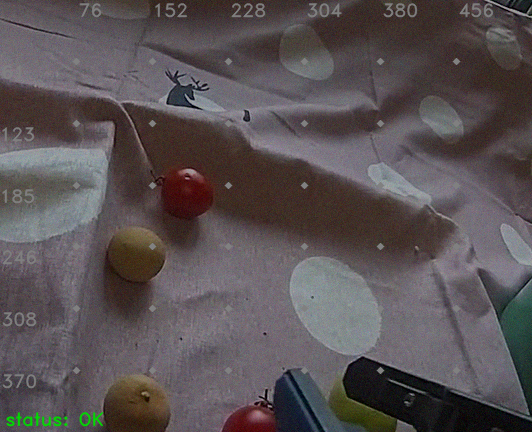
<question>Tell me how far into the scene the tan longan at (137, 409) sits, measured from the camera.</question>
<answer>From the lens, the tan longan at (137, 409) is about 16.3 centimeters away.</answer>
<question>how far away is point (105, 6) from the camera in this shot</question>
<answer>The camera is separated from point (105, 6) by 42.5 centimeters.</answer>
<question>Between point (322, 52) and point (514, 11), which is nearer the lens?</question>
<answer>Between point (514, 11) and point (322, 52), the one that comes first in depth is point (322, 52).</answer>
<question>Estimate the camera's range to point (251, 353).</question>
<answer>The camera is separated from point (251, 353) by 23.7 centimeters.</answer>
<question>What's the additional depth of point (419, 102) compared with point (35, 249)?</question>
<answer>Along the optical axis, point (419, 102) is offset behind point (35, 249) by 38.5 centimeters.</answer>
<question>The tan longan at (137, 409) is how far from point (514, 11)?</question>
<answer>In the real scene, point (514, 11) and the tan longan at (137, 409) are separated by 76.9 centimeters, point to point.</answer>
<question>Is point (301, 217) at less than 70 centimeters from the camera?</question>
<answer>yes</answer>
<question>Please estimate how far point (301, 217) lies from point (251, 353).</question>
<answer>The segment joining point (301, 217) and point (251, 353) has a length of 11.3 centimeters.</answer>
